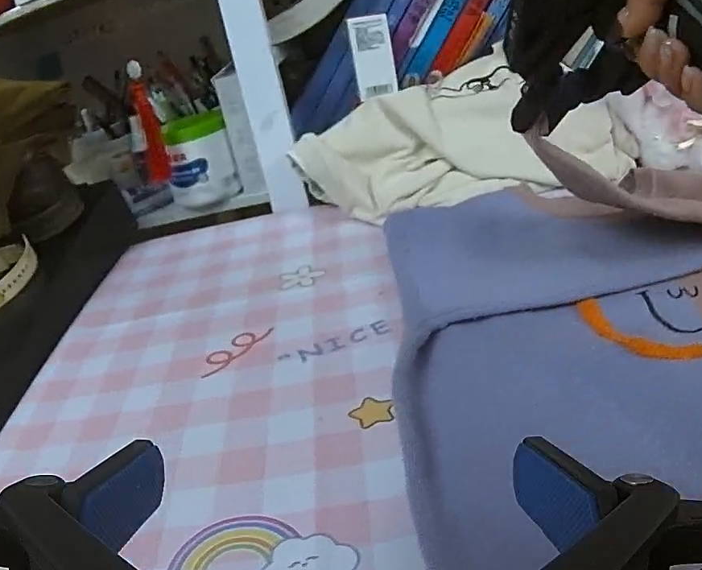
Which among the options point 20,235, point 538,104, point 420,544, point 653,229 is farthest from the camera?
point 20,235

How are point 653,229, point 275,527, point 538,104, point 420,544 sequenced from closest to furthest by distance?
point 420,544 → point 275,527 → point 538,104 → point 653,229

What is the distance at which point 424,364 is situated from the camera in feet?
1.120

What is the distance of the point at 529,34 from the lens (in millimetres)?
281

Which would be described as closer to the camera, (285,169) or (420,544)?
(420,544)

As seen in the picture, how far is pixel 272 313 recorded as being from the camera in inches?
17.46

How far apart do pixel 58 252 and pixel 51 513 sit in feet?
1.658

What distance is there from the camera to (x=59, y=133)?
0.585 metres

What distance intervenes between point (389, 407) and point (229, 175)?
1.438 feet

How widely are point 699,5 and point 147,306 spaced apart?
452 mm

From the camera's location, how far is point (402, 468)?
0.929ft

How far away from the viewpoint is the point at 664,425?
25.8 cm

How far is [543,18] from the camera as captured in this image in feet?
0.886

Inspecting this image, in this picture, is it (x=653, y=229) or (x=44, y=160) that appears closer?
(x=653, y=229)

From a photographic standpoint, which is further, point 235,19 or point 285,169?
point 285,169

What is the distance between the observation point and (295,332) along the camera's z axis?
412 millimetres

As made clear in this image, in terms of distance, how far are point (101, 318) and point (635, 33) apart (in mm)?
451

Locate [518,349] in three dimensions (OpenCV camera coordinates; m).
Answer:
(0.096, 0.036, 0.333)

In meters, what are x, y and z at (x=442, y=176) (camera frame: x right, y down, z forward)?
(0.086, -0.102, 0.558)

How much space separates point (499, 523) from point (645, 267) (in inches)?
8.94

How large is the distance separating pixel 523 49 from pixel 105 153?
1.997 ft

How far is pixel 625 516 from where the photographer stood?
8.0 cm

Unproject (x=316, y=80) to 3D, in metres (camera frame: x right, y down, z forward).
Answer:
(-0.038, -0.229, 0.647)
